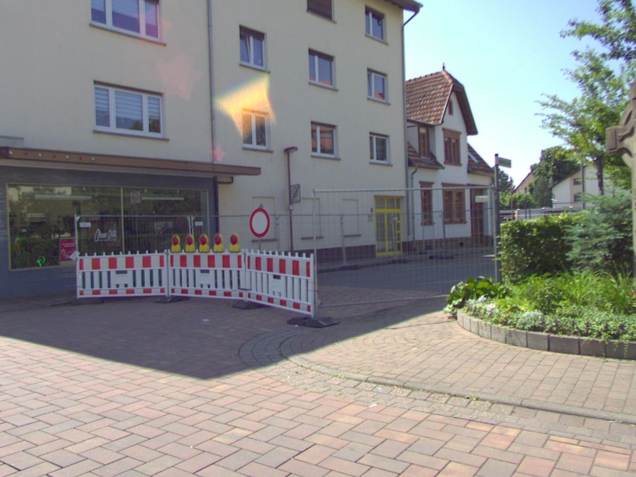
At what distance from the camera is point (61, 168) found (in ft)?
43.9

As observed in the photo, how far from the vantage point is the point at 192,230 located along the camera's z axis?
14560 mm

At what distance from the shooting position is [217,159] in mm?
17887

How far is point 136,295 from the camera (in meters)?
11.7

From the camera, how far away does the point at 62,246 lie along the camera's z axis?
18.3 meters

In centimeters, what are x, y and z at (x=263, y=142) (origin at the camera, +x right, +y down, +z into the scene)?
(-203, -343, 2010)

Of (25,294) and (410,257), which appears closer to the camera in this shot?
(25,294)

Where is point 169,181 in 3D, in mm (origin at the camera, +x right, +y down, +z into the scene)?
(-4513, -1684, 16291)

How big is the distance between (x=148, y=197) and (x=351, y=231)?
9550 mm

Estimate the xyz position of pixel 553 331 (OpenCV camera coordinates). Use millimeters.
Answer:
(2539, 982, 6324)

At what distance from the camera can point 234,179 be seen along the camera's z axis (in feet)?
60.6

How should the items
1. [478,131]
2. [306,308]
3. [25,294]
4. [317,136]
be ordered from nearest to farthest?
[306,308], [25,294], [317,136], [478,131]

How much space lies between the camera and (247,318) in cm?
958

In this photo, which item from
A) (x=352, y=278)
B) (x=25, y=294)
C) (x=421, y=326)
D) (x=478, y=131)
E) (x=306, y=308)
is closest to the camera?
(x=421, y=326)

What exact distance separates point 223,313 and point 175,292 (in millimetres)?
4593

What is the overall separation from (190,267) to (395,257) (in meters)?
12.9

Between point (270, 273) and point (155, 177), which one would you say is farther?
point (155, 177)

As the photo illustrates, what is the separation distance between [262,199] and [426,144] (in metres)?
13.0

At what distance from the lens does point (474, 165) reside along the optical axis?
34169 mm

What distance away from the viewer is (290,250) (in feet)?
67.7

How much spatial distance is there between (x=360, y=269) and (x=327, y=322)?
37.9 ft

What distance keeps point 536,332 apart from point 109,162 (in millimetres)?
10462

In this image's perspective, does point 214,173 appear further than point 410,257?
No
